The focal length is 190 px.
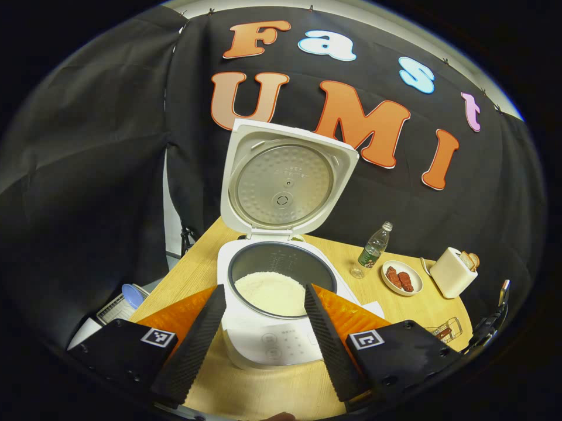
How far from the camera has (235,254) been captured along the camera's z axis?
333 mm

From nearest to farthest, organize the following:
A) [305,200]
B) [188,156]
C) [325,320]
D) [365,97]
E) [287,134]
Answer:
[325,320]
[287,134]
[305,200]
[365,97]
[188,156]

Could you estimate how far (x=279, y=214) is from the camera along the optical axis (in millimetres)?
409

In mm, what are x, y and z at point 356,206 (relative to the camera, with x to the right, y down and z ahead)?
(303, -20, 705)

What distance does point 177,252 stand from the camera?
1145mm

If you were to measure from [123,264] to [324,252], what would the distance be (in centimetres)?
92.1

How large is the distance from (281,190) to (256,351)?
0.31 metres

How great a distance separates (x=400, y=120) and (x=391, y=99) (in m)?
0.10

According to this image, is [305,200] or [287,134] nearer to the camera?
[287,134]

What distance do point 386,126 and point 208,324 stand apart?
2.425 ft

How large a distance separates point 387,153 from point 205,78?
0.82m

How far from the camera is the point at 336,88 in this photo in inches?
19.76

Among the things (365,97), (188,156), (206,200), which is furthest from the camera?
(206,200)

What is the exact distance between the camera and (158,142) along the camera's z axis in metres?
0.66

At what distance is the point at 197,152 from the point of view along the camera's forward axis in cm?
77.9

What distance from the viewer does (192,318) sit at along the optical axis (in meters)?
0.08

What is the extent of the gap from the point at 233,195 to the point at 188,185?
65.8 cm

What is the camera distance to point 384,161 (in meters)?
0.59

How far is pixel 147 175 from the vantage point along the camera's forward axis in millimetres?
665

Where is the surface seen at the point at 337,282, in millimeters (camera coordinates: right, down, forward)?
(111, 156, 324)

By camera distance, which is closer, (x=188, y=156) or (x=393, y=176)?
(x=393, y=176)

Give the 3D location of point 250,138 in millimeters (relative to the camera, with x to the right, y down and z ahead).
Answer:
(-46, -127, 270)

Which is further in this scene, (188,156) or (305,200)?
(188,156)
